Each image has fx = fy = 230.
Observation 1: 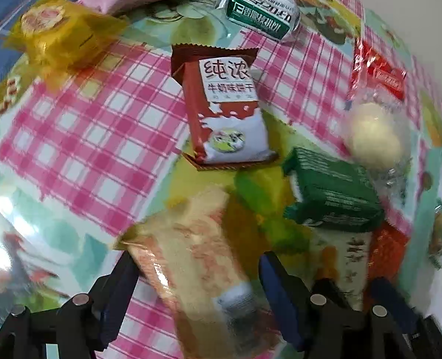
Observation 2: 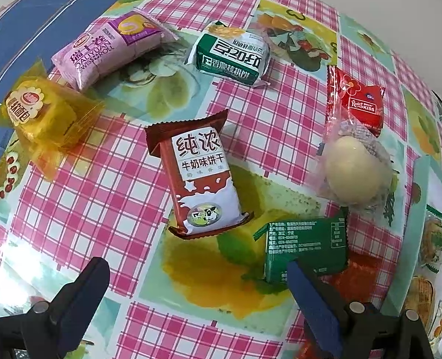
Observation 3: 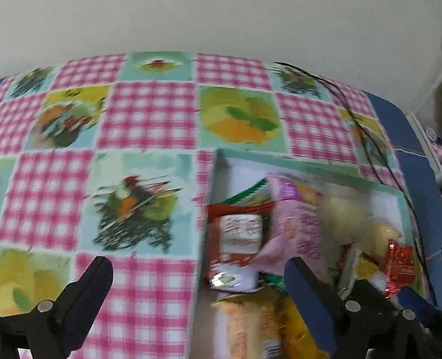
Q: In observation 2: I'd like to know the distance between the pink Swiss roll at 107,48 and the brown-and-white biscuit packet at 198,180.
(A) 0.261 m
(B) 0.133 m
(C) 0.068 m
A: (B)
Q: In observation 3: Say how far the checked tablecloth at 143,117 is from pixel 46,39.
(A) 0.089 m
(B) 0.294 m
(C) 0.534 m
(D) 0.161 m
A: (B)
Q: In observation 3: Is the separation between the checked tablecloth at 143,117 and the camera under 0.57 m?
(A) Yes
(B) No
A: (A)
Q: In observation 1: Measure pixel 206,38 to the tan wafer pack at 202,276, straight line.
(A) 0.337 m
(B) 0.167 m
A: (B)
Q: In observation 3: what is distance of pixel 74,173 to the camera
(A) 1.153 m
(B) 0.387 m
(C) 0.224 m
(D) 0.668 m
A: (C)
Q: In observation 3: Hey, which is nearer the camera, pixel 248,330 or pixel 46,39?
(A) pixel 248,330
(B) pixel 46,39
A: (A)
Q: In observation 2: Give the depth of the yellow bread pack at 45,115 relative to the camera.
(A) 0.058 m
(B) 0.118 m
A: (B)
